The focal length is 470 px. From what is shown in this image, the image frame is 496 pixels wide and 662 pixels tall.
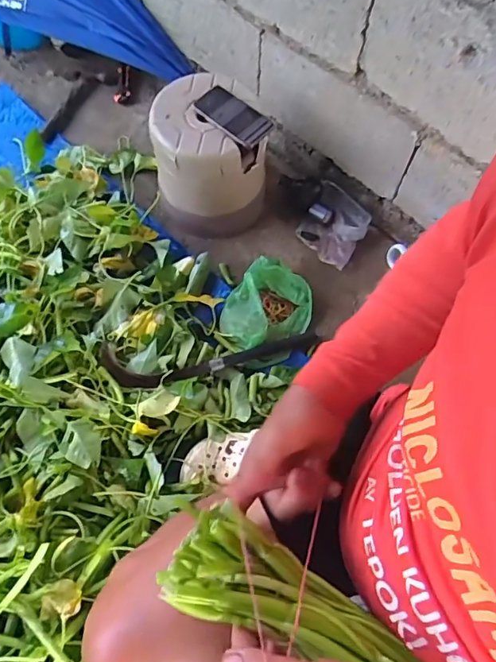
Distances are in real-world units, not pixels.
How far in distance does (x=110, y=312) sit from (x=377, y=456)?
0.653 meters

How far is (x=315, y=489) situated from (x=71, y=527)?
1.652ft

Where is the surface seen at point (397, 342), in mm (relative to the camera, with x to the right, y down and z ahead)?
(147, 12, 463)

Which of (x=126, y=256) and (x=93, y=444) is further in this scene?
(x=126, y=256)

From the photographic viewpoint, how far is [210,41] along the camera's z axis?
1131mm

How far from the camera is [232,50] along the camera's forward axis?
3.674 ft

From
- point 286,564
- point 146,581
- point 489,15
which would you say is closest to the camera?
point 286,564

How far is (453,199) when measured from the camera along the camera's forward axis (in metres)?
0.922

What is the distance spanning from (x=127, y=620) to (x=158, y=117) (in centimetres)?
84.2

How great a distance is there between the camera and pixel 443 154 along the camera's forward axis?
879 mm

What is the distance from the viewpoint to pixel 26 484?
30.93 inches

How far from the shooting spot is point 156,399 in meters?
0.846

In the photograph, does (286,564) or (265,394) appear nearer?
(286,564)

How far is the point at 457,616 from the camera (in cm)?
33.3

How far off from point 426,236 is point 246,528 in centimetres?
34.1

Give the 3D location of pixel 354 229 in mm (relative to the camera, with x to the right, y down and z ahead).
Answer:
(248, -238, 1099)

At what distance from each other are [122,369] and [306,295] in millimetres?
413

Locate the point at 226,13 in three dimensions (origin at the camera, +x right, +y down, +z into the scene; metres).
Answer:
(-0.048, -0.690, 1.018)

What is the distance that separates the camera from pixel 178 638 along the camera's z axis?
468mm

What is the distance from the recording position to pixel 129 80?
125.9 centimetres

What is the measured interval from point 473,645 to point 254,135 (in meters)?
0.838

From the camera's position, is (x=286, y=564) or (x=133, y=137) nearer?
(x=286, y=564)

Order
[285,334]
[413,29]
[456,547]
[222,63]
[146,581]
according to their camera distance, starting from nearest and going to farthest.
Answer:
[456,547], [146,581], [413,29], [285,334], [222,63]
